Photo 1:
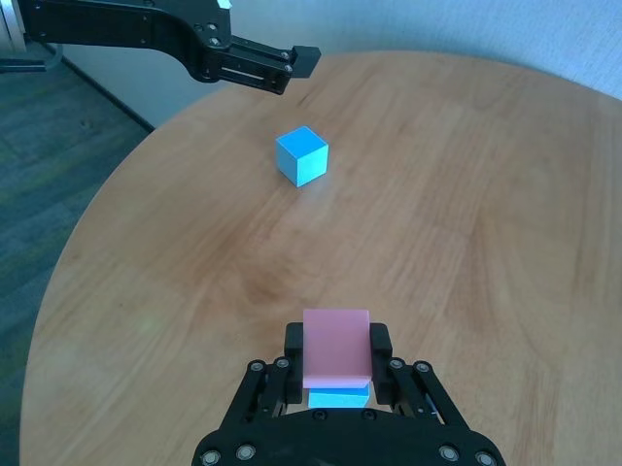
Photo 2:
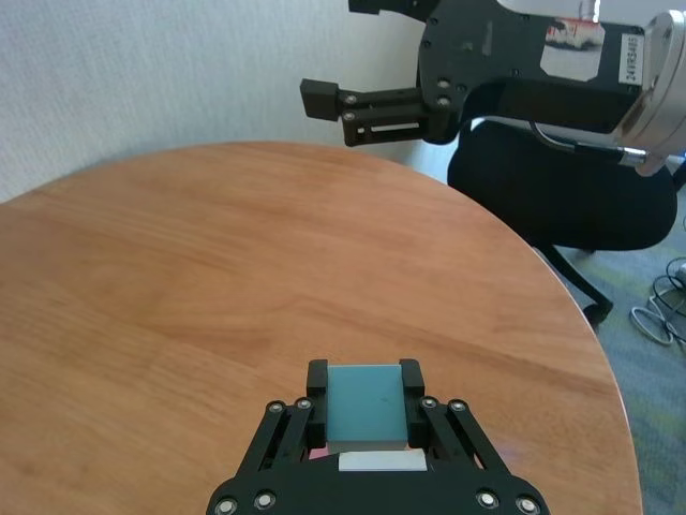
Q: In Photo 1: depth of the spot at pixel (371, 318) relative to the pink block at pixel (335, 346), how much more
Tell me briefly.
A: About 8.2 cm.
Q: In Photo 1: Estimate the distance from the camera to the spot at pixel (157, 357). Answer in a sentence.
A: It's about 22.7 cm away.
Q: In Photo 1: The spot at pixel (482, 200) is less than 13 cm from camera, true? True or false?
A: False
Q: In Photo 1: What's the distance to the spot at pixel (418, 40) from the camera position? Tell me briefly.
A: Close to 52.9 cm.
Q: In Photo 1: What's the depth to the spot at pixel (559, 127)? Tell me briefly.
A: 37.6 cm, roughly.
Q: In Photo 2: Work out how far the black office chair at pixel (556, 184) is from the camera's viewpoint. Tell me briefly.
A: Around 103.3 cm.
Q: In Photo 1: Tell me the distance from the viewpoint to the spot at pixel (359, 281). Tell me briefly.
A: 26.4 cm, roughly.
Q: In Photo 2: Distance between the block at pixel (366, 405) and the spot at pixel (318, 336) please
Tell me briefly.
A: Close to 16.2 cm.
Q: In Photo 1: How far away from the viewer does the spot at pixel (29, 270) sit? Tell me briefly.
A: Looks like 110.4 cm.
